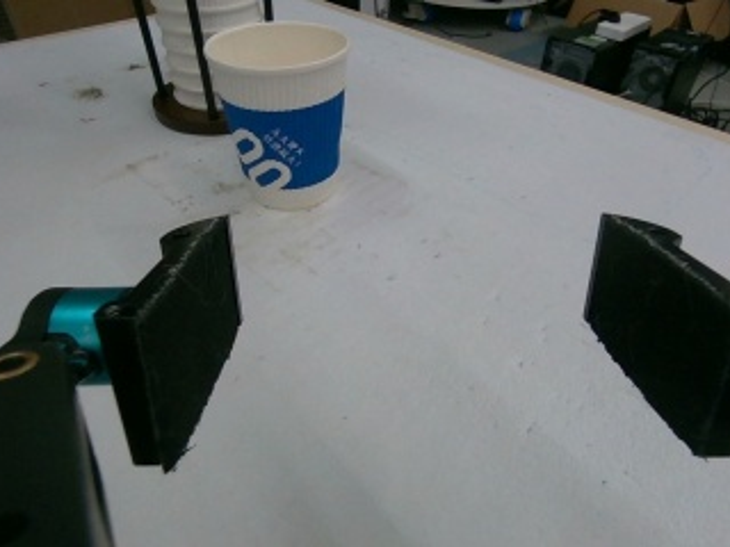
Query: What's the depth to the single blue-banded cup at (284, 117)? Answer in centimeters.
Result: Close to 26.2 cm.
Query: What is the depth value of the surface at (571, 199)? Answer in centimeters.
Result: 32.4 cm from the camera.
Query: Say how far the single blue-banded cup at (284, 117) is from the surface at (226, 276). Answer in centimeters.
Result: Just about 17.8 cm.
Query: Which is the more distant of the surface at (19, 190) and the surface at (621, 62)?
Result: That's the surface at (621, 62).
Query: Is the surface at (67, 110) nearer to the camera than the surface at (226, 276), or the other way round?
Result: Should be the surface at (226, 276).
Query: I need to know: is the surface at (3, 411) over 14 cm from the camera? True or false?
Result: false
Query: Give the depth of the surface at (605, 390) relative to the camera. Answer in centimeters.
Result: Somewhere near 21.4 cm.
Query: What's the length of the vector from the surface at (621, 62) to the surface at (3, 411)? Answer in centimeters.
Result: It comes to 184.0 cm.
